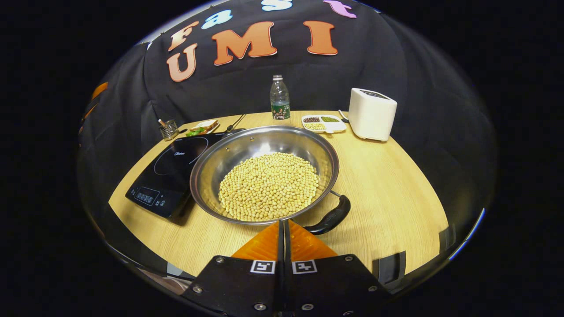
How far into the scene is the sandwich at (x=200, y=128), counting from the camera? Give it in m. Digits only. 0.502
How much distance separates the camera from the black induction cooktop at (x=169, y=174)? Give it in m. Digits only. 0.265
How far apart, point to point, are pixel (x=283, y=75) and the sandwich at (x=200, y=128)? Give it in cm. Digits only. 50.2
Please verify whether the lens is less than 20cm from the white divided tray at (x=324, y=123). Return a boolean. false
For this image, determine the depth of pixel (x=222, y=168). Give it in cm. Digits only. 30.0
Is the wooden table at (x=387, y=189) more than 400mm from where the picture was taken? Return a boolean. false
